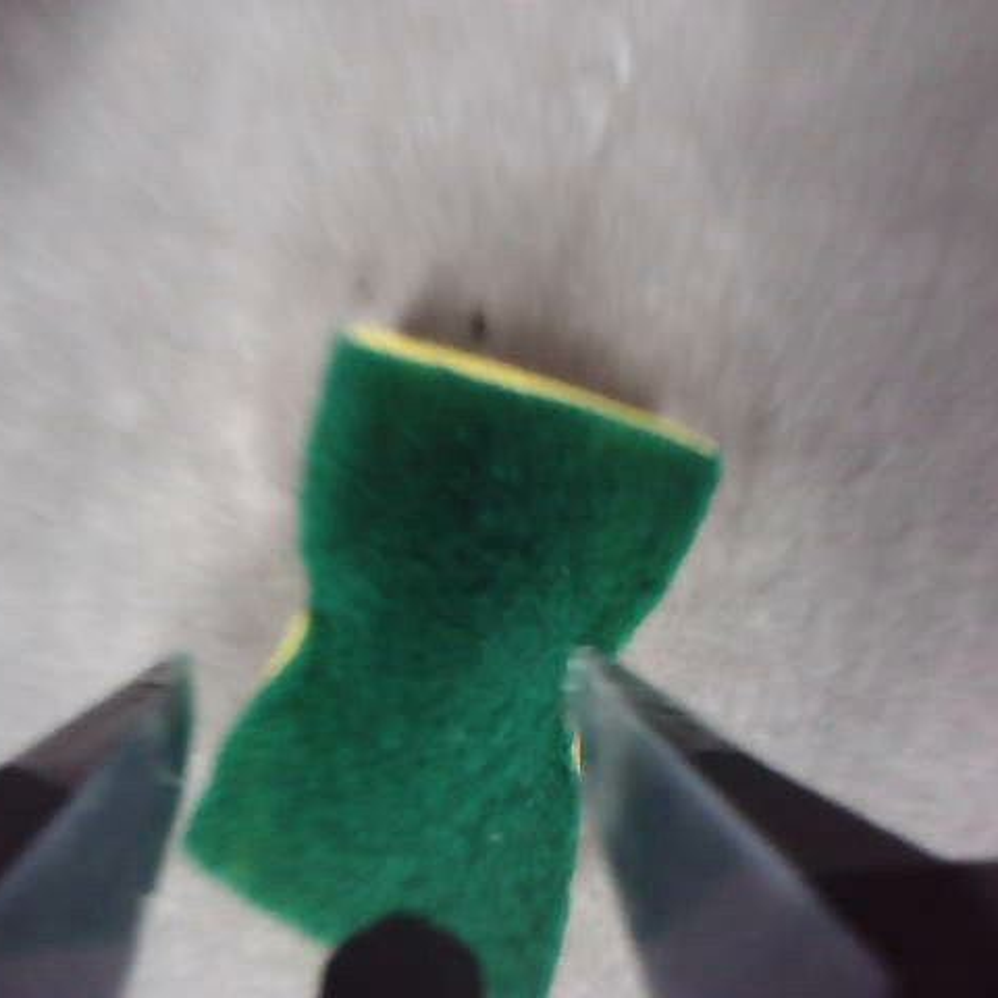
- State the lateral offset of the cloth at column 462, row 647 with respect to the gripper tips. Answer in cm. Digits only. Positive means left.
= -1.3
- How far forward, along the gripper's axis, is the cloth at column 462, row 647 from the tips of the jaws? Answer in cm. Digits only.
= 1.8
